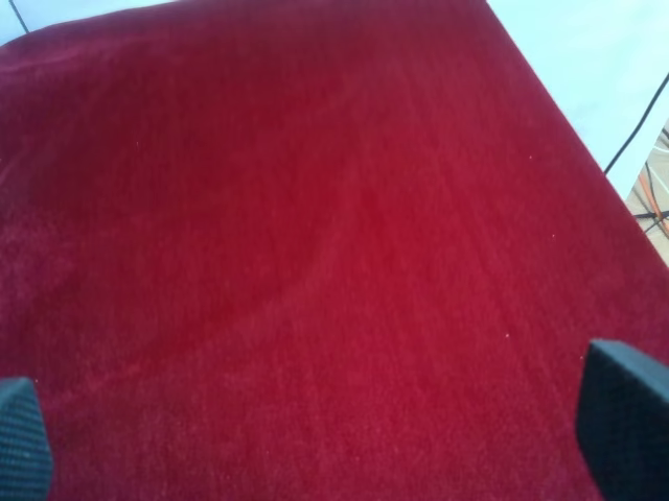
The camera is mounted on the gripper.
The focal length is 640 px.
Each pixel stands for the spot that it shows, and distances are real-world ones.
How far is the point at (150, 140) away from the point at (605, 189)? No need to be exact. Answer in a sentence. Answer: That's roughly 34 centimetres.
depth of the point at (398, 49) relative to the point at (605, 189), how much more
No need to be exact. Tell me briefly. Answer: Just about 10 centimetres.
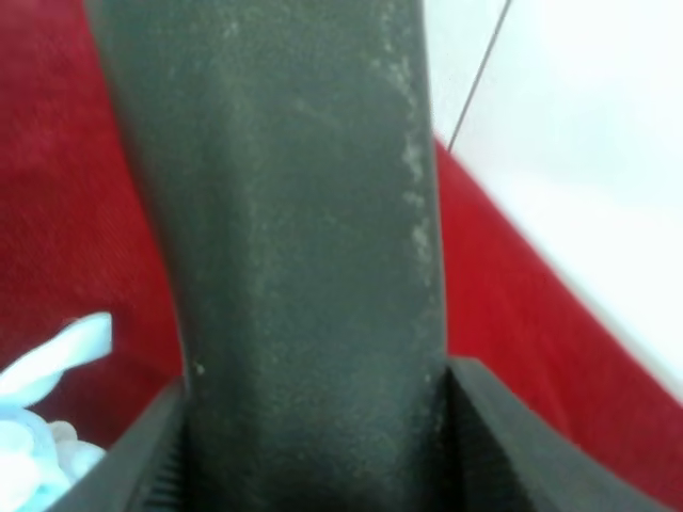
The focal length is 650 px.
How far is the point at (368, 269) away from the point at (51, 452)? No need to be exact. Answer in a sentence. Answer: That's roughly 20 centimetres.
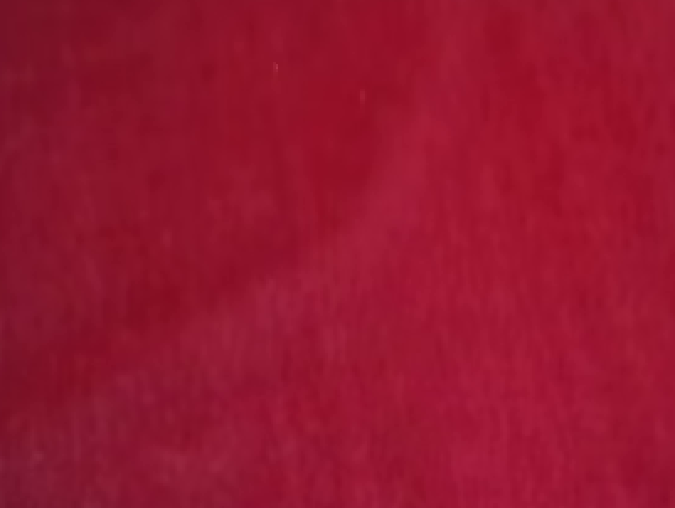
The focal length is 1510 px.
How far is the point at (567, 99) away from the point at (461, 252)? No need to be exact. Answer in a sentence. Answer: That's roughly 6 centimetres.
